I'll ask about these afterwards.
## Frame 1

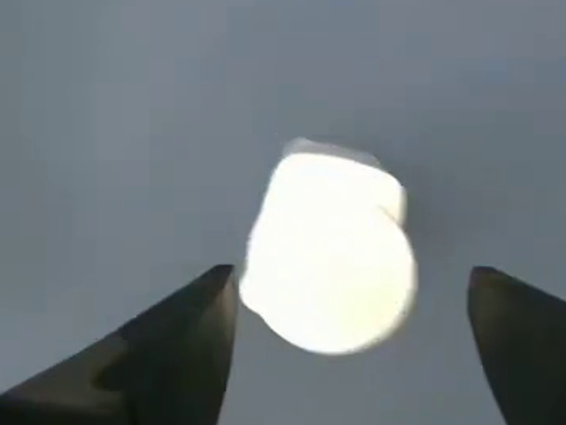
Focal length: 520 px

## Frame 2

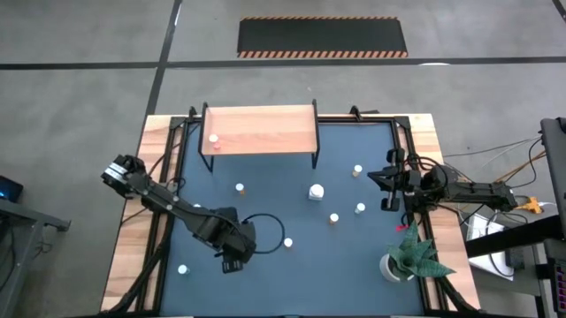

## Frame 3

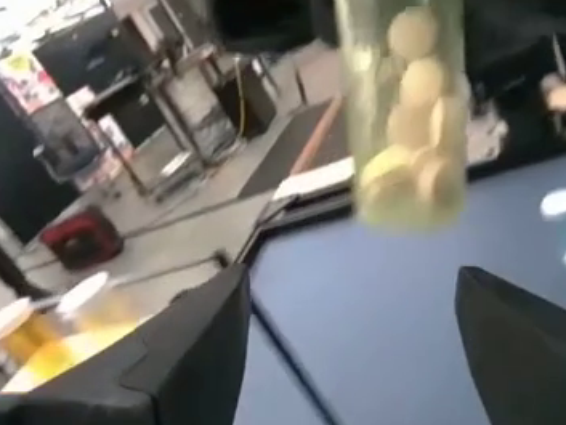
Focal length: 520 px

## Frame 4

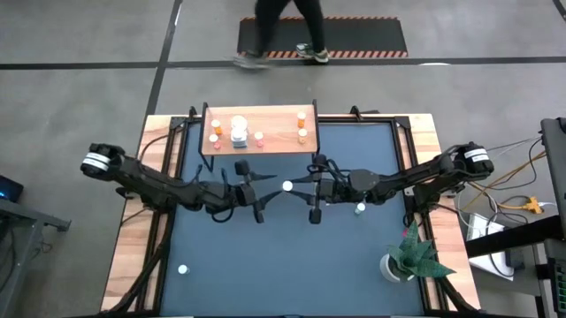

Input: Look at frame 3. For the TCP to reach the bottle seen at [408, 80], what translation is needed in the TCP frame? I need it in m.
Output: 0.009 m right, then 0.042 m up, then 0.005 m forward
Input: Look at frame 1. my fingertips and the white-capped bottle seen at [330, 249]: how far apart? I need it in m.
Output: 0.013 m
